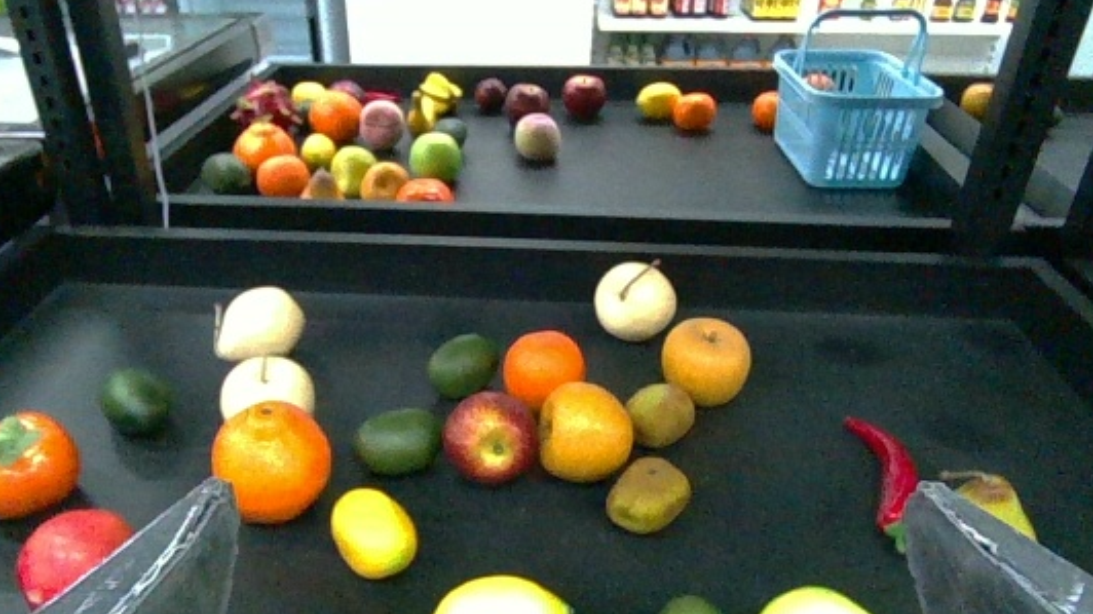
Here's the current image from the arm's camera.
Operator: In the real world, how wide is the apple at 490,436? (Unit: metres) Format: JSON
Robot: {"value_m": 0.082}
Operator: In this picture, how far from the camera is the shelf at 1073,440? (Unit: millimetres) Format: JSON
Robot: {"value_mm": 788}
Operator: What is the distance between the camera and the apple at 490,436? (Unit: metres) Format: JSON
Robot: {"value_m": 0.702}
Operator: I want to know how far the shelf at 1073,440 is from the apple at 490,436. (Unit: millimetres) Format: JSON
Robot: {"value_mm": 573}
